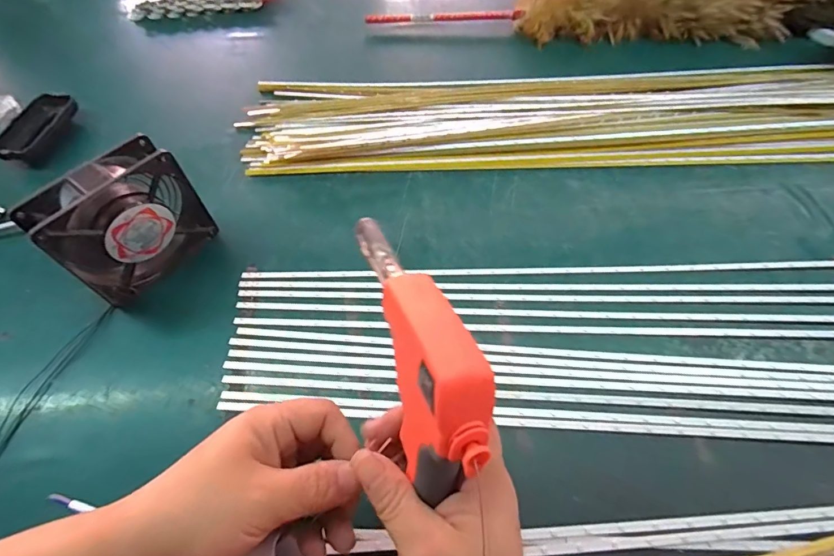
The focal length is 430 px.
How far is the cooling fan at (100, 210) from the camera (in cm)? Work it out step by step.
Opposite edges: (44, 252), (176, 160)
Real size: about 14.9 cm
Size in the image = sqrt((176 - 44)^2 + (252 - 160)^2) = 161 px
Depth = focal length * real size / size in the image = 430 * 14.9 / 161 = 39.8 cm
